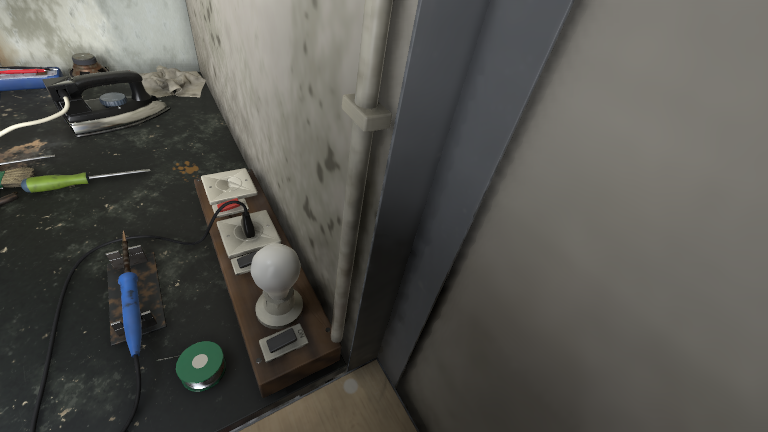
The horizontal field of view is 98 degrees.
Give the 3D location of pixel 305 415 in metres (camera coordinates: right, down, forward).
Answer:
(-0.072, 0.182, 0.308)

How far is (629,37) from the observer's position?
108 mm

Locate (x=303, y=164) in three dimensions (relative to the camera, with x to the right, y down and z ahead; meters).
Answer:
(-0.103, -0.066, 0.432)

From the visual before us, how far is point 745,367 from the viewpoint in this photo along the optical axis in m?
0.104

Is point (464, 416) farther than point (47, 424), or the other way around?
point (47, 424)

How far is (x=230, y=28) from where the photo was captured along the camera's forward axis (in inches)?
23.21

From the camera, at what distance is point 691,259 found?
109 millimetres

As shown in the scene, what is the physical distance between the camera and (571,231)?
0.142 meters

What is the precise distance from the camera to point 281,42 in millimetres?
387

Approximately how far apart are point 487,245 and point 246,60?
0.533m

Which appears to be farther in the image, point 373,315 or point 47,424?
point 47,424

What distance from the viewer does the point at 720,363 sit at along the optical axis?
4.31 inches

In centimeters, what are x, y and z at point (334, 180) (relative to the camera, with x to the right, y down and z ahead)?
(-5.2, -3.7, 35.5)

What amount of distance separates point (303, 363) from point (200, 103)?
2.737ft

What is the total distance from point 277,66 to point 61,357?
46.2cm

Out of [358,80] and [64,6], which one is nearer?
[358,80]

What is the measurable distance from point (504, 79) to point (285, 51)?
31.7 cm

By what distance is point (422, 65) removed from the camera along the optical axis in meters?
0.144

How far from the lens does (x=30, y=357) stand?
426 millimetres

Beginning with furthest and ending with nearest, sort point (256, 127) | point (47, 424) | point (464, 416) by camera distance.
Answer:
point (256, 127)
point (47, 424)
point (464, 416)

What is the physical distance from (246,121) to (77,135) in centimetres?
41.4

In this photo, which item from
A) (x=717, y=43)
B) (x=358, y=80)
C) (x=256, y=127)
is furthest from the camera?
(x=256, y=127)

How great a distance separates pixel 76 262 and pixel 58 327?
0.112 m
